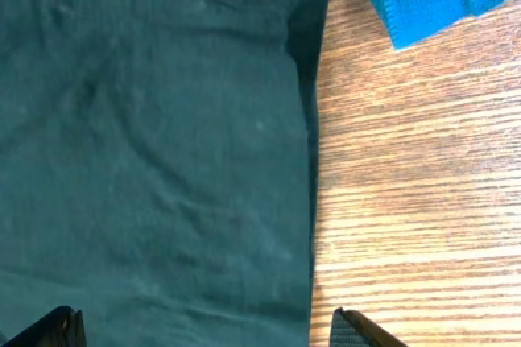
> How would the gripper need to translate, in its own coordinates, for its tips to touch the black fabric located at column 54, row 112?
6.1 cm to the left, 2.1 cm up and 9.3 cm forward
